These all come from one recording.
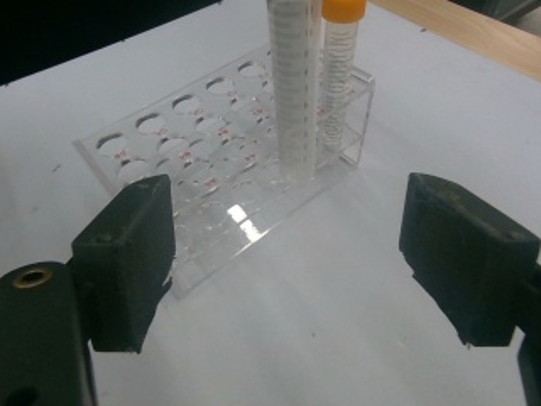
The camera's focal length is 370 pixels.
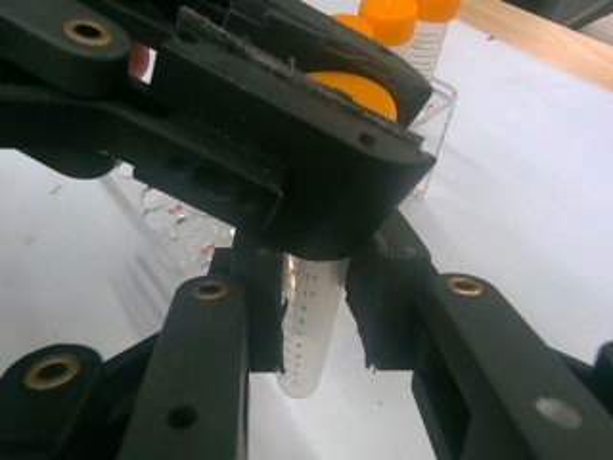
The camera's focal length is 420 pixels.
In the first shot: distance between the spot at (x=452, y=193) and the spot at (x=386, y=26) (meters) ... 0.349
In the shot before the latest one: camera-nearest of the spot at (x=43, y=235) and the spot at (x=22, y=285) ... spot at (x=22, y=285)
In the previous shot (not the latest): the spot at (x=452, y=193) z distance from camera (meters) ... 0.089
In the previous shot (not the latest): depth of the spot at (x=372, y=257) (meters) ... 0.223
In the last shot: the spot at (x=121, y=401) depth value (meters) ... 0.062
